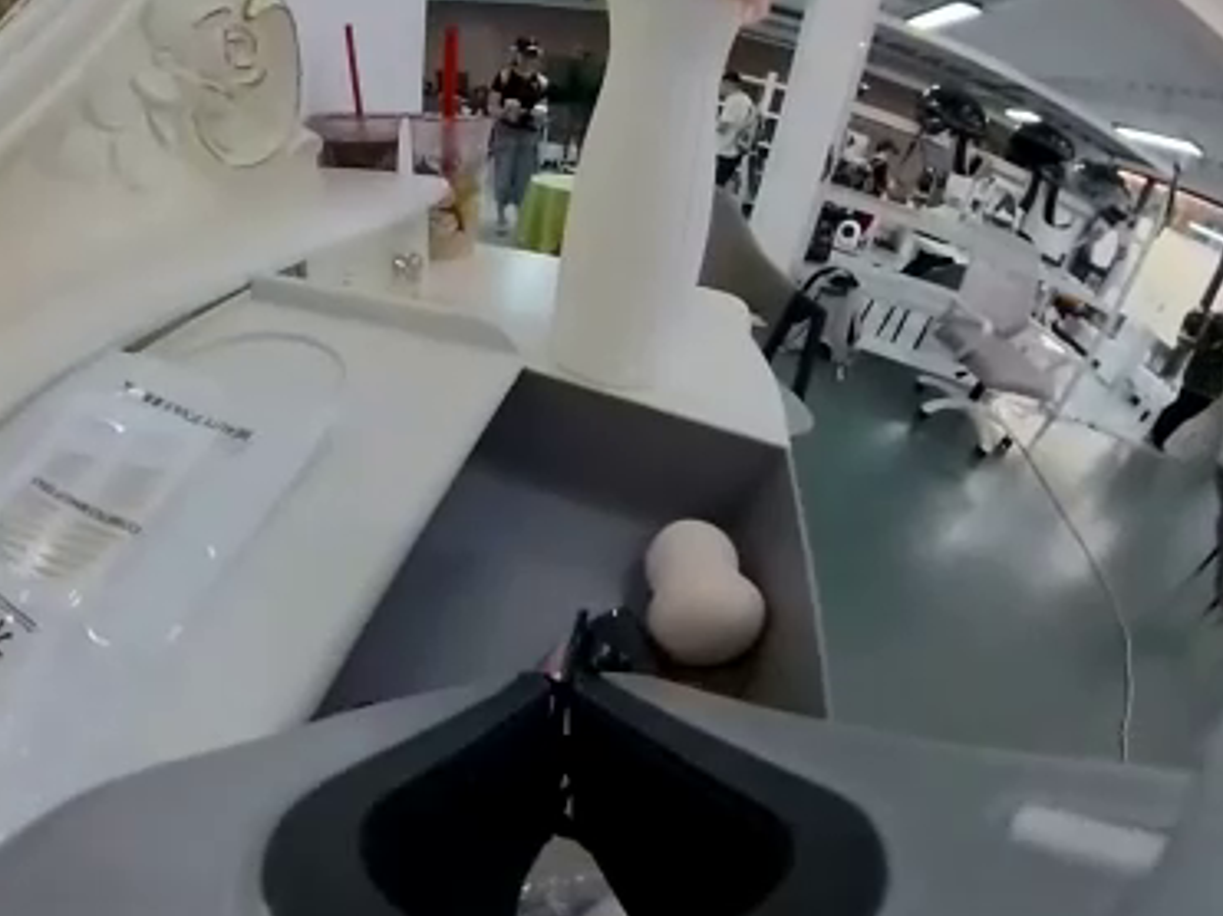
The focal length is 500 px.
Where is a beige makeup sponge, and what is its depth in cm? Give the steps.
Location: (700, 594)
Edges: (647, 617), (763, 617)
Size in pixels = 763 - 647 = 116 px
Actual size ≈ 3.9 cm
Depth = focal length × actual size / size in pixels = 500 × 3.9 / 116 = 16.8 cm
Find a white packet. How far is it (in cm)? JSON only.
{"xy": [113, 512], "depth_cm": 10.7}
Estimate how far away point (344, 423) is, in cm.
15.2
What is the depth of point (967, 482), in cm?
167.4
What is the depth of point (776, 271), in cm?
107.1
